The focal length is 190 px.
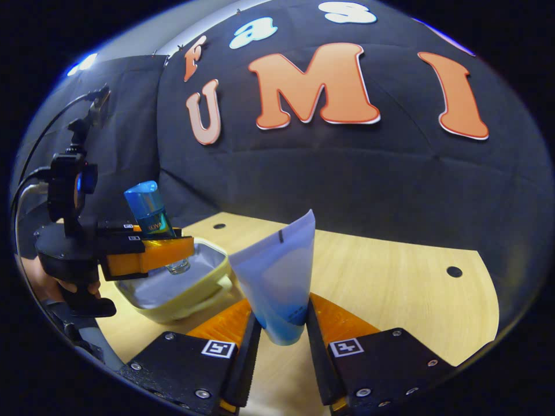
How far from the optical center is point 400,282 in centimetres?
29.2

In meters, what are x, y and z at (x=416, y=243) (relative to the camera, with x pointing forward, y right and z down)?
(0.419, 0.404, 0.114)

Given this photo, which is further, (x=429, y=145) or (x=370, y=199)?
(x=370, y=199)

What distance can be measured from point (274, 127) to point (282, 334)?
52.0 centimetres

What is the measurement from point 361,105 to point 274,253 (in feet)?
1.438

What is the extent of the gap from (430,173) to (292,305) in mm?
453

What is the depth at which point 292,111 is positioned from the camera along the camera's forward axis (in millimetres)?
430

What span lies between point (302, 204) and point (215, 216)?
0.418m

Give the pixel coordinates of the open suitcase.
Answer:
(180,289)

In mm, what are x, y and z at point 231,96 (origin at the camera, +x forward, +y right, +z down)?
(512, -157, -432)

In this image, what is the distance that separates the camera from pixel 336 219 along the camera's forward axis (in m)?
0.528

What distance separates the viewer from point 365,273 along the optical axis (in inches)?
13.67

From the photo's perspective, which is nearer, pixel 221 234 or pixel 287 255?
pixel 287 255

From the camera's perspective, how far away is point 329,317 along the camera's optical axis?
3.71 inches

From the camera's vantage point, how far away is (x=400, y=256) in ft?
1.229

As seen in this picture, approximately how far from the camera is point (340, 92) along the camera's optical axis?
13.64 inches

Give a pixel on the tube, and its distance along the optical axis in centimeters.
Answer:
(278, 277), 8.4 centimeters

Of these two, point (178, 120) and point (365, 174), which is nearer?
point (365, 174)

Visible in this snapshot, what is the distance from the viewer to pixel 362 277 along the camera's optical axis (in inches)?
13.17
